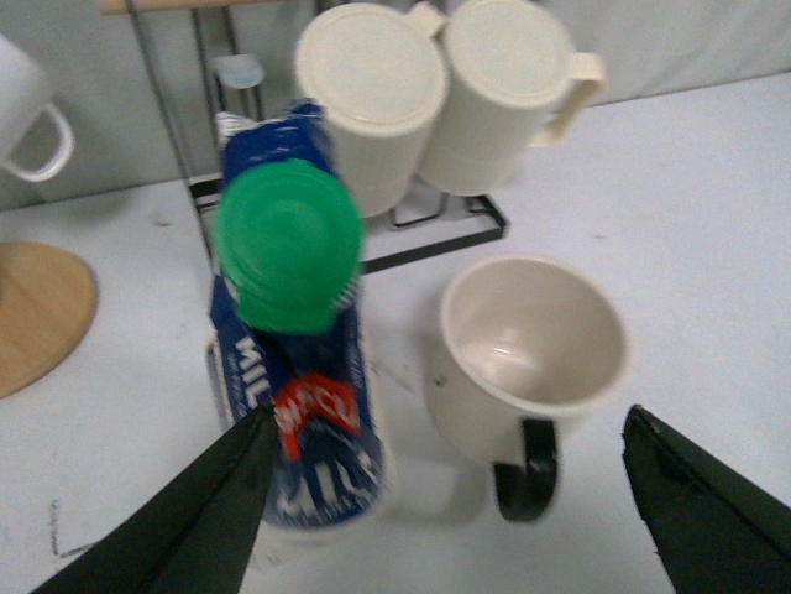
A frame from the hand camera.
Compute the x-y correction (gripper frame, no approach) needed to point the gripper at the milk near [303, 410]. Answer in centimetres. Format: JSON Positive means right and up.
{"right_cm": -3.2, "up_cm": -1.5}
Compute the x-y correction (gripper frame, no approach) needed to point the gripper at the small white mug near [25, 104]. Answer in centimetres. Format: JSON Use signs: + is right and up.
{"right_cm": -19.4, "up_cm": 3.3}
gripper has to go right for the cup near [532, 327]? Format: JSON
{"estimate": true}
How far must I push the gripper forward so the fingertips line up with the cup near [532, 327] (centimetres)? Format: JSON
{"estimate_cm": 17.6}
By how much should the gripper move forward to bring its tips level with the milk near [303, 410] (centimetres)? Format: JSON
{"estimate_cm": 1.6}
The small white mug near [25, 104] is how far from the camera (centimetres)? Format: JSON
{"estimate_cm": 24.5}
